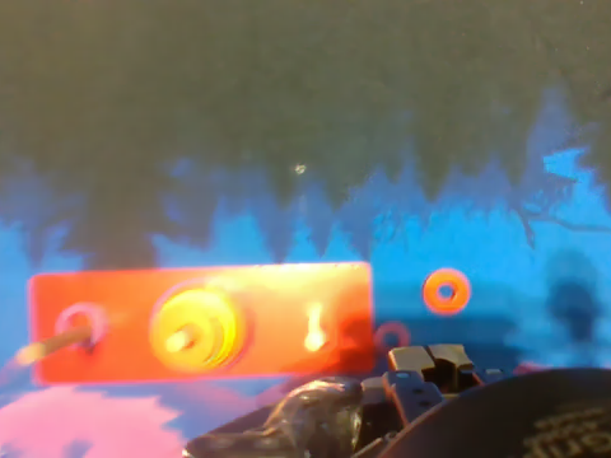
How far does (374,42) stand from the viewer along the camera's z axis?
342 millimetres

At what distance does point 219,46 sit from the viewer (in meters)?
0.347

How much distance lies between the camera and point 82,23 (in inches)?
13.83

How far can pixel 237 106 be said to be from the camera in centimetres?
34.5

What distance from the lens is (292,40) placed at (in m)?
0.344

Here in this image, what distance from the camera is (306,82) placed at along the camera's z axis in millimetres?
343

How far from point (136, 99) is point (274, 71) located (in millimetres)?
83

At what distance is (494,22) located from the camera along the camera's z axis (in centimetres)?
33.9

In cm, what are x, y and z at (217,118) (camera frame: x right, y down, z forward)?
(-5.2, -6.5, 34.5)

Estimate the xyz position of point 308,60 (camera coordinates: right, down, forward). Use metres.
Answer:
(0.002, -0.100, 0.343)

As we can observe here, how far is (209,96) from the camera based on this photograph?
34.6 centimetres

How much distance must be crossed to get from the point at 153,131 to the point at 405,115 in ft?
0.491

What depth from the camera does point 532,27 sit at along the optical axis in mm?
338

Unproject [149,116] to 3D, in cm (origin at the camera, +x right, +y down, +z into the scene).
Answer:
(-9.2, -6.7, 34.7)
